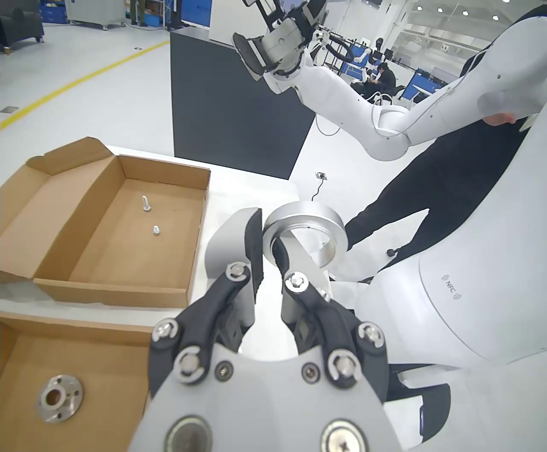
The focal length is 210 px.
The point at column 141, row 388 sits 26.2 cm from the camera.
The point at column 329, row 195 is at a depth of 196.5 cm.
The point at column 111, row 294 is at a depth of 28.7 cm.
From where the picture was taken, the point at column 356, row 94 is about 45.5 cm away.
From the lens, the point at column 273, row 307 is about 38.9 cm away.
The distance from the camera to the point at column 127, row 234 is 40.5 cm.
